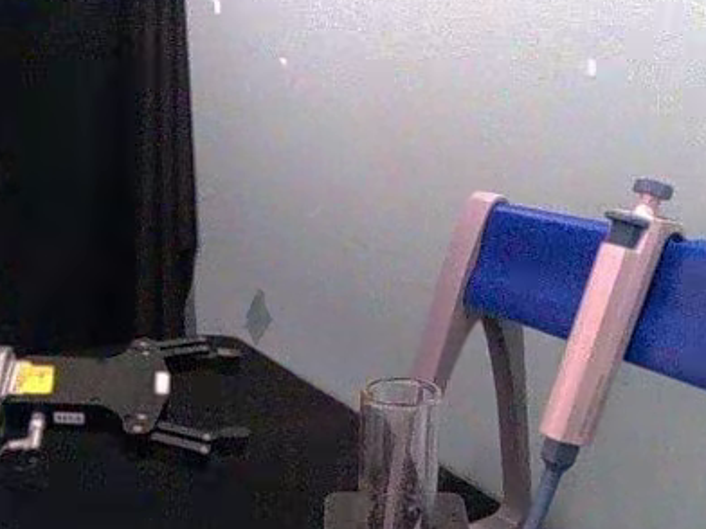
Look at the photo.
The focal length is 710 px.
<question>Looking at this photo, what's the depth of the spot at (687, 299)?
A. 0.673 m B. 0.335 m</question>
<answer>B</answer>
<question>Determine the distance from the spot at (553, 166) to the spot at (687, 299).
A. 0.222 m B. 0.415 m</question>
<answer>A</answer>
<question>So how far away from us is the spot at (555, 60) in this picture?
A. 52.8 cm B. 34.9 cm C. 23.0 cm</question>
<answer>A</answer>
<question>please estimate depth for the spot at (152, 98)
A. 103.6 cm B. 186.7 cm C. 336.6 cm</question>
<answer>A</answer>
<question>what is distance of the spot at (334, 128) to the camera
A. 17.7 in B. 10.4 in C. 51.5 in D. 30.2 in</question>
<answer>D</answer>
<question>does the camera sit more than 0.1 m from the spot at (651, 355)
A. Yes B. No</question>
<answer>A</answer>
